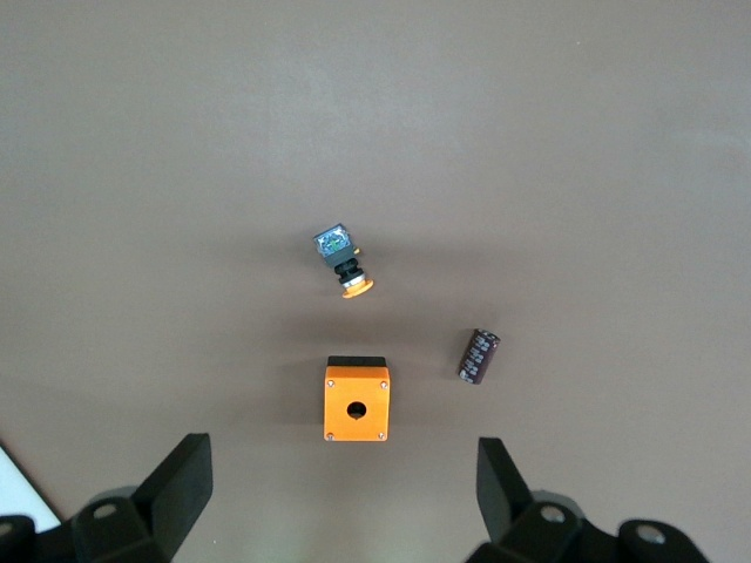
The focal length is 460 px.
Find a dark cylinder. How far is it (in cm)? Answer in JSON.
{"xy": [478, 354], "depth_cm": 54.1}
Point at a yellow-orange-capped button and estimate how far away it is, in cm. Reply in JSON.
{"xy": [342, 262], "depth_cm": 50.1}
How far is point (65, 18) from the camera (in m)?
0.45
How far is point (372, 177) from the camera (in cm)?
50.6
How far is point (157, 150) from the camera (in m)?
0.49
